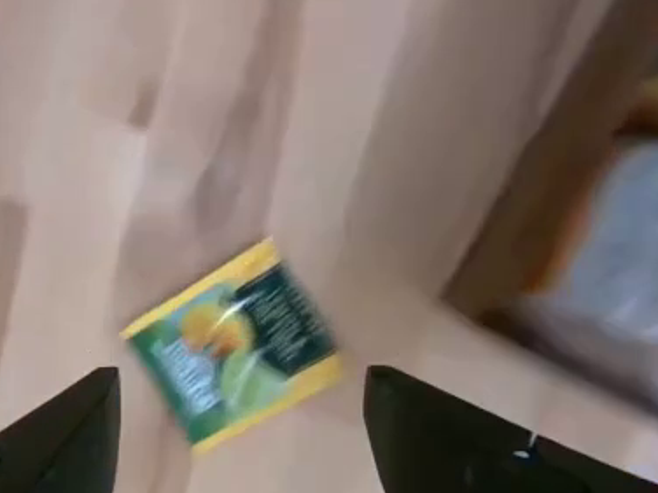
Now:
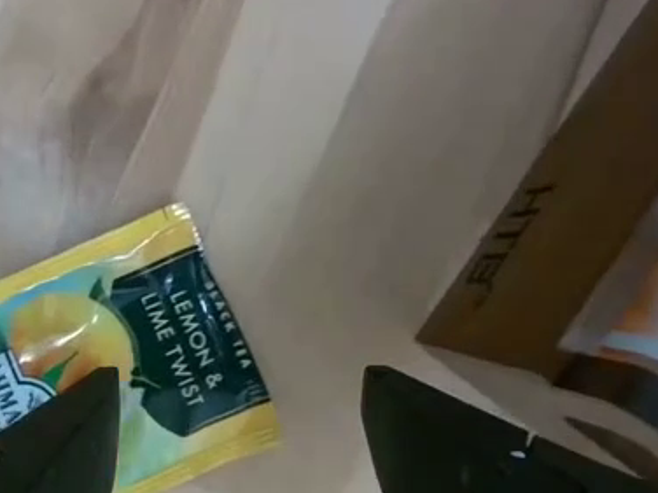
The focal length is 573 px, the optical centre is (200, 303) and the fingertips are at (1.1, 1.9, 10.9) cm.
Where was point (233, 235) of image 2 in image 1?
[303, 251]
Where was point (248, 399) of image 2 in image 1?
[324, 353]
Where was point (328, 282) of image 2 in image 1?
[370, 270]
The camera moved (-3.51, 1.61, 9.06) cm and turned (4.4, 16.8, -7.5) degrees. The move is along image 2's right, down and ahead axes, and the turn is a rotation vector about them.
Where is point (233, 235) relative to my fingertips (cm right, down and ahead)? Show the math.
Match in image 1: (303, 251)
Lens distortion: small
With the camera's turn undone = (303, 251) rotated by (-4.4, -16.8, 7.5) degrees = (137, 298)
Shift in x = 137 - 233 = -96 px
Pixels from centre = 137 - 200 = -63 px
Depth = (focal length * move right - pixels from centre * move ahead) / shift = (573 * (-3.51) - (-63) * 9.06) / (-96) = (-2011.23 - (-570.78)) / (-96) = -1440.45 / (-96) = 15.0 cm
Right of the camera = (x - centre x) * depth / focal length = (233 - 200) * 15.0 / 573 = 0.9 cm
Down from the camera = (y - centre y) * depth / focal length = (235 - 303) * 15.0 / 573 = -1.8 cm
Offset = (right, down, depth) - fingertips = (0.9, -1.8, 15.0) - (1.1, 1.9, 10.9) = (-0.2, -3.7, 4.1) cm
Between the fingers? no
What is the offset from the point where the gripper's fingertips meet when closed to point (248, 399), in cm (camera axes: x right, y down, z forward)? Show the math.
Match in image 1: (324, 353)
Lens distortion: small
With the camera's turn undone = (324, 353) rotated by (-4.4, -16.8, 7.5) degrees = (144, 401)
Shift in x = 144 - 248 = -104 px
Pixels from centre = 144 - 200 = -56 px
Depth = (focal length * move right - pixels from centre * move ahead) / shift = (573 * (-3.51) - (-56) * 9.06) / (-104) = (-2011.23 - (-507.36)) / (-104) = -1503.87 / (-104) = 14.5 cm
Right of the camera = (x - centre x) * depth / focal length = (248 - 200) * 14.5 / 573 = 1.2 cm
Down from the camera = (y - centre y) * depth / focal length = (399 - 303) * 14.5 / 573 = 2.4 cm
Offset = (right, down, depth) - fingertips = (1.2, 2.4, 14.5) - (1.1, 1.9, 10.9) = (0.1, 0.5, 3.6) cm
Between the fingers? no
